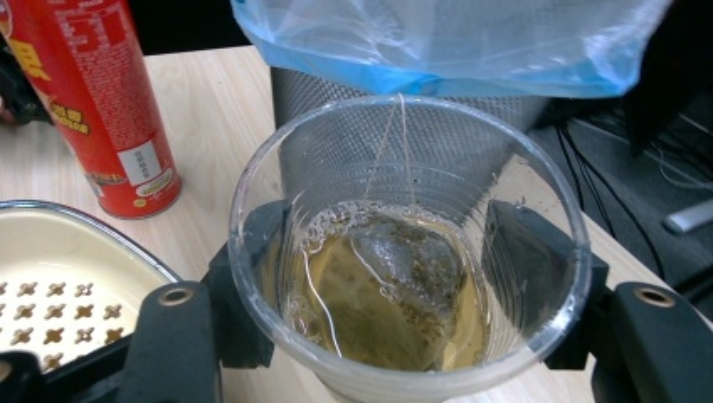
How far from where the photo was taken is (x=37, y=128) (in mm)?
370

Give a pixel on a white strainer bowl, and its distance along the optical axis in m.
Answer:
[58, 277], 0.164 m

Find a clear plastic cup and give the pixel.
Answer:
(404, 252)

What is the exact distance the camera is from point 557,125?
1.657 meters

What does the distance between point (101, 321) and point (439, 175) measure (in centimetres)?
15.3

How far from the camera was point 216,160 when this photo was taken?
0.374 m

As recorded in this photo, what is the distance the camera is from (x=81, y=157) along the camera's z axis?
0.261 m

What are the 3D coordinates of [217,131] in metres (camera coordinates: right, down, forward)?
(-0.154, -0.077, 0.406)

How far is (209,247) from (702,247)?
164.9 centimetres

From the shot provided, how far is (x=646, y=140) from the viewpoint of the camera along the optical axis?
1.361 m

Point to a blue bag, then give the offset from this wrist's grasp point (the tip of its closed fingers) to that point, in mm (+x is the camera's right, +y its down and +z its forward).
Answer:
(438, 39), offset (25, -73, 36)

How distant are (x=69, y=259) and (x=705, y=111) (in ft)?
7.629

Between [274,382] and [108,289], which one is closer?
[108,289]

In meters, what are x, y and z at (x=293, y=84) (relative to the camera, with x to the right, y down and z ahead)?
(-0.040, -0.075, 0.235)

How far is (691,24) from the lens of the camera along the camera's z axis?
1.393 m

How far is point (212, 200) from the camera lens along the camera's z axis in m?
0.338

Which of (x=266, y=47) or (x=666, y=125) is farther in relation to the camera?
(x=666, y=125)

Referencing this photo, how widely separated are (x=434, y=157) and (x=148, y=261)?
12.0 centimetres

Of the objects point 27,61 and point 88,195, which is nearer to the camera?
point 27,61

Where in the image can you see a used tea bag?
(404, 277)

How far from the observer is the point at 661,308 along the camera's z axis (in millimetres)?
63
